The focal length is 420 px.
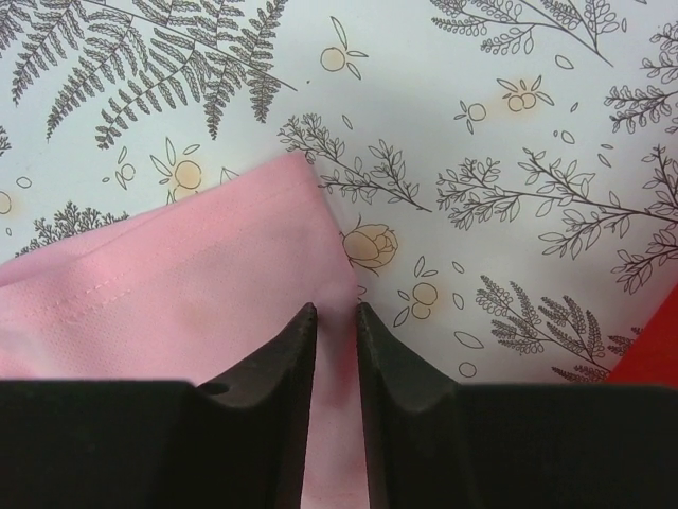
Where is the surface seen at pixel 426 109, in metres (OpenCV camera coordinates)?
(0.029, -0.051, 0.140)

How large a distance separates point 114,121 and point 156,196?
0.104 feet

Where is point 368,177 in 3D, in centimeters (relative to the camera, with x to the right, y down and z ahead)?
(1.0, -2.9, 14.6)

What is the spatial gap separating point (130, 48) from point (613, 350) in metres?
0.20

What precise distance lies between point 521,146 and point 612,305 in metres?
0.06

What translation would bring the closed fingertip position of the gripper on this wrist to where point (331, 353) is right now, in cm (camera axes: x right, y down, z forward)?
(-0.2, 1.5, 0.4)

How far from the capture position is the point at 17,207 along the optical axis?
0.542 feet

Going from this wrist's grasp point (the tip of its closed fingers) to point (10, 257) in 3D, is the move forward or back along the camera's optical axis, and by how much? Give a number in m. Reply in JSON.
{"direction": "forward", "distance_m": 0.020}

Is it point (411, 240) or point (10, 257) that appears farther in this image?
point (10, 257)

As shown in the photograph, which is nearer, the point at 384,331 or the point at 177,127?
the point at 384,331

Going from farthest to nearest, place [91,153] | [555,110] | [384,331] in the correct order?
[91,153] → [555,110] → [384,331]

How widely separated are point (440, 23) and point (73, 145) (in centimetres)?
14.1

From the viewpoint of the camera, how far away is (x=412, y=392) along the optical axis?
7.2cm

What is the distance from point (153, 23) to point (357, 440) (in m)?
0.17

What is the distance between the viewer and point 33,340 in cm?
16.0

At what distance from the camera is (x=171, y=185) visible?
156mm

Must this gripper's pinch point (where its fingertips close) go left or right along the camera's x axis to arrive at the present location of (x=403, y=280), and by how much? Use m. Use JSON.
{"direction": "right", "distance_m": 0.024}

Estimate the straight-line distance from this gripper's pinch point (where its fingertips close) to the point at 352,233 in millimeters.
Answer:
29

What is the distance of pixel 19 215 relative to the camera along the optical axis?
0.543ft

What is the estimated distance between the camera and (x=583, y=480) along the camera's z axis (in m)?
0.03

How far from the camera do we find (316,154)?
147 millimetres

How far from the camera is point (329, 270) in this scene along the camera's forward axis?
150mm

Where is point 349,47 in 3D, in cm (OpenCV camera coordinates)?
(0.3, -7.2, 14.1)

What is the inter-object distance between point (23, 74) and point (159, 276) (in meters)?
0.09

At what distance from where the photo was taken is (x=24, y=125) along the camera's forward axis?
160 millimetres

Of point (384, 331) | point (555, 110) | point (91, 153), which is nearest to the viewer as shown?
point (384, 331)
